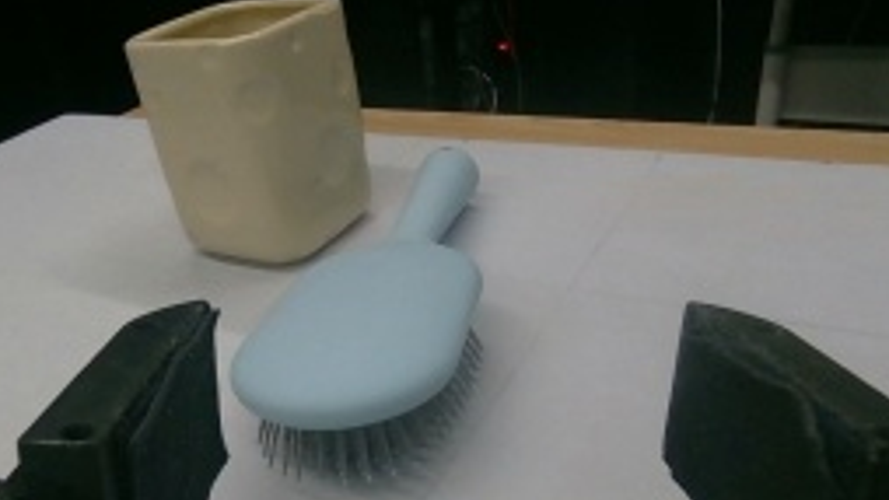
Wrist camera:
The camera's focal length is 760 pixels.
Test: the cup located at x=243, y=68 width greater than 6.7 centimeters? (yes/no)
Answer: yes
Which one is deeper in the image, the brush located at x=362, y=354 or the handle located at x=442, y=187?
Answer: the handle
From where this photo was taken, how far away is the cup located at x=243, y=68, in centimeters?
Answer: 30.9 centimeters
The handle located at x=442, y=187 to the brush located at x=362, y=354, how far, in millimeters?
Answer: 165 millimeters
